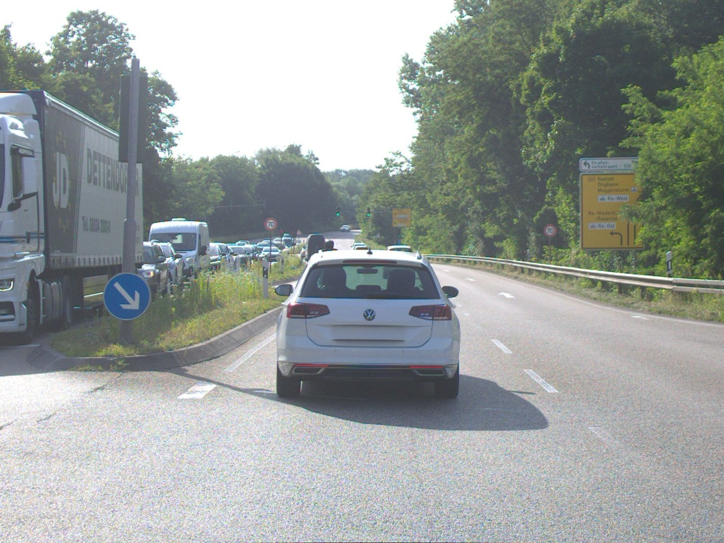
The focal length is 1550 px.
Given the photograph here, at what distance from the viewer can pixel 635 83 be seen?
6967 cm

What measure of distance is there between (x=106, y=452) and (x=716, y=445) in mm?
4635

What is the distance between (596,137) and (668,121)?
1054 centimetres

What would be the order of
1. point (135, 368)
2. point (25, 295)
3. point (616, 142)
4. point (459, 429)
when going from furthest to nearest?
point (616, 142) → point (25, 295) → point (135, 368) → point (459, 429)

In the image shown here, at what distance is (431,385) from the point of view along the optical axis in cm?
1402

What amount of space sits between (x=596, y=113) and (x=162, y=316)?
2012 inches

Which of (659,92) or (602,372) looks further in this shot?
(659,92)

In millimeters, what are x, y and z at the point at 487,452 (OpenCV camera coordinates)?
(924, 1322, 11418)

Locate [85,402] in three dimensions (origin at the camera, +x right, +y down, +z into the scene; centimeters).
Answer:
(-262, 123, 1472)

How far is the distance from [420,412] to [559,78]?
6076cm

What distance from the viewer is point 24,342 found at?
23.3 metres

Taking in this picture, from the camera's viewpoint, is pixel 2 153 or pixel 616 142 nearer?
pixel 2 153

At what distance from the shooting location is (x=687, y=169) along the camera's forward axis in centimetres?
4788

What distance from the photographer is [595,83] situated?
71180 millimetres

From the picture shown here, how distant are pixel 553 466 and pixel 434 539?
9.37 feet

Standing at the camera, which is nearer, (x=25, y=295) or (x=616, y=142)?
(x=25, y=295)

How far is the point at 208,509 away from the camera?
884 cm

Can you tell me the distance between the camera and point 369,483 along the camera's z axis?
9877 mm

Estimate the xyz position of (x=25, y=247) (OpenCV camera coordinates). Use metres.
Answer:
(-4.93, -0.34, 22.70)

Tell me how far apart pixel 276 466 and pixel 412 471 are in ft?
3.09

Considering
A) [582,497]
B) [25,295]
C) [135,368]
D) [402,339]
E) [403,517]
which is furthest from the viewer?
[25,295]

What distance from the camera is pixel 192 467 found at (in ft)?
34.4

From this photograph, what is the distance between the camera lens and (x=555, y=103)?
76954mm
